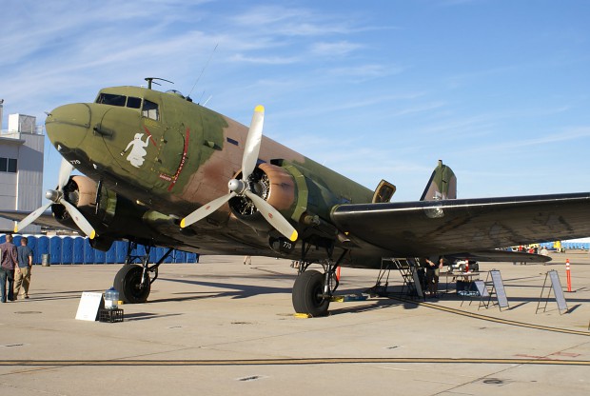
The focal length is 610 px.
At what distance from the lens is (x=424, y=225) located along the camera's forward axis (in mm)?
16781

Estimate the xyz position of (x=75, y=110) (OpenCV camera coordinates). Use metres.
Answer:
(-5.10, -2.03, 14.14)

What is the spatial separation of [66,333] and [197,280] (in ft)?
63.8

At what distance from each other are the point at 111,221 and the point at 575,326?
527 inches

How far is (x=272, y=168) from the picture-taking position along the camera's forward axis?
15398 mm

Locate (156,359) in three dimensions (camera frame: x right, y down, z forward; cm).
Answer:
(-220, 256, 965)

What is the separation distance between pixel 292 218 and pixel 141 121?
14.7 feet

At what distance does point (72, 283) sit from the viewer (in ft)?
91.8

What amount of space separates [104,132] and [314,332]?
266 inches

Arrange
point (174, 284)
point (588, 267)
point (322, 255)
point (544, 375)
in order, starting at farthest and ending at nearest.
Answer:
point (588, 267), point (174, 284), point (322, 255), point (544, 375)

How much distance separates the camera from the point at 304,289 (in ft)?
52.5

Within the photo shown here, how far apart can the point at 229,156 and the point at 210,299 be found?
6.70 m

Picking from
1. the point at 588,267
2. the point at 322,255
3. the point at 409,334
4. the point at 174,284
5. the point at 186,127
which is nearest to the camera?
the point at 409,334

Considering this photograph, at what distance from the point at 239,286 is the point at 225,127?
1279 cm

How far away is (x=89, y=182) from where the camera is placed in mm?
18594

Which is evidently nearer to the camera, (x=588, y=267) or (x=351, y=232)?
(x=351, y=232)

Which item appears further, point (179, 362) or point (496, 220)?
point (496, 220)

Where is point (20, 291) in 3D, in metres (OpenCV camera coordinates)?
(-9.92, 3.39, 21.97)

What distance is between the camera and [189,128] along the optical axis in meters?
15.8

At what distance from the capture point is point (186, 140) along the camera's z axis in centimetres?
1562

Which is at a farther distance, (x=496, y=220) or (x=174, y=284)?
(x=174, y=284)

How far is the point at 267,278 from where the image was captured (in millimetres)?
34969

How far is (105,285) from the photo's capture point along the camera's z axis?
90.1 feet
